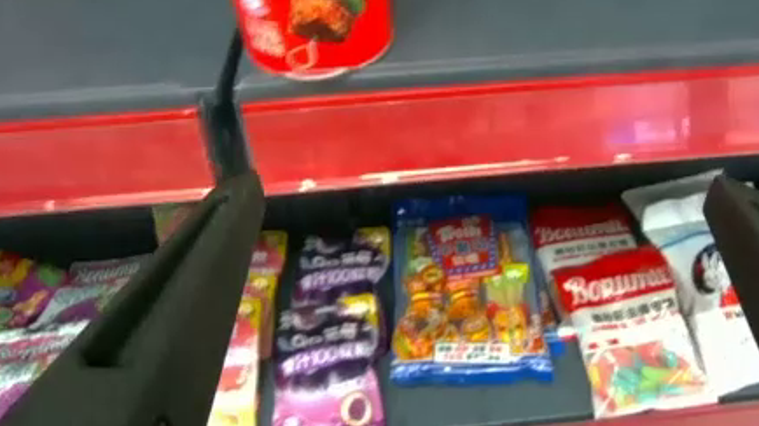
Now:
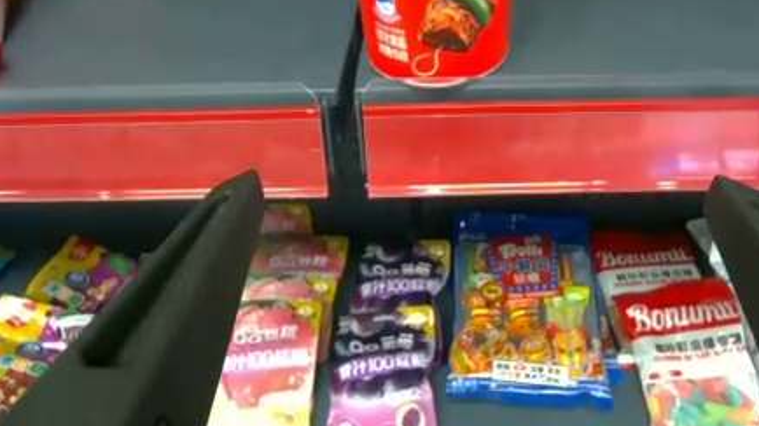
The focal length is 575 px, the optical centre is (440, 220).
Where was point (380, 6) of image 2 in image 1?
[245, 0]
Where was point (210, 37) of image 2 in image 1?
[85, 39]
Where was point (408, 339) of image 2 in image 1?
[351, 329]
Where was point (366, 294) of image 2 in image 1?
[307, 287]
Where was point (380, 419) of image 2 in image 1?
[326, 411]
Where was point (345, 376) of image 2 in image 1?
[288, 371]
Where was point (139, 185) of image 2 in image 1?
[16, 199]
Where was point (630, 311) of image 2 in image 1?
[567, 285]
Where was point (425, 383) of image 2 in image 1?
[369, 371]
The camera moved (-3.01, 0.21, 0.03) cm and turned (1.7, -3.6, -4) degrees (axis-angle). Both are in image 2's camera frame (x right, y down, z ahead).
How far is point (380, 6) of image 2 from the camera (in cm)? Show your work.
Match in image 1: (245, 0)
Lens distortion: small
With the camera's turn undone = (245, 0) rotated by (-1.7, 3.6, 4) degrees = (301, 12)
Parallax in x = 301 - 380 = -79 px
Pixels from centre = 301 - 440 = -139 px
Depth = (focal length * move right - pixels from centre * move ahead) / parallax = (575 * (-3.01) - (-139) * 0.03) / (-79) = (-1730.75 - (-4.17)) / (-79) = -1726.58 / (-79) = 21.9 cm
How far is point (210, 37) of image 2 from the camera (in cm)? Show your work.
Match in image 1: (85, 39)
Lens distortion: small
With the camera's turn undone = (85, 39) rotated by (-1.7, 3.6, 4) degrees = (148, 42)
Parallax in x = 148 - 210 = -62 px
Pixels from centre = 148 - 440 = -292 px
Depth = (focal length * move right - pixels from centre * move ahead) / parallax = (575 * (-3.01) - (-292) * 0.03) / (-62) = (-1730.75 - (-8.76)) / (-62) = -1721.99 / (-62) = 27.8 cm
